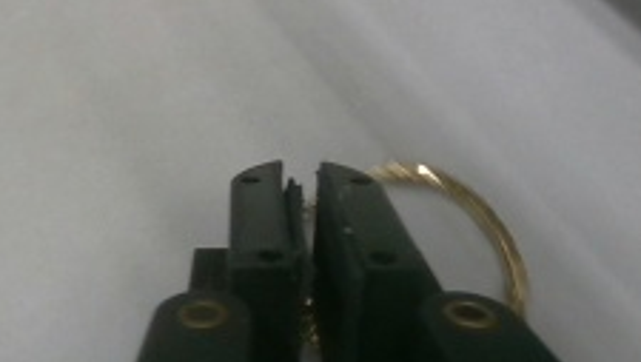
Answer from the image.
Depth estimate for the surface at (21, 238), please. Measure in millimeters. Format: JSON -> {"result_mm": 108}
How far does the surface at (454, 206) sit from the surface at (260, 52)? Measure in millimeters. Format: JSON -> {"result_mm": 51}
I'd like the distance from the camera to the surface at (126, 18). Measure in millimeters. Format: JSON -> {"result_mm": 133}
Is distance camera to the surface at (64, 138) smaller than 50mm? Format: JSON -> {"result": false}
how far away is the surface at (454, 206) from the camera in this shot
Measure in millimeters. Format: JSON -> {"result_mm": 124}
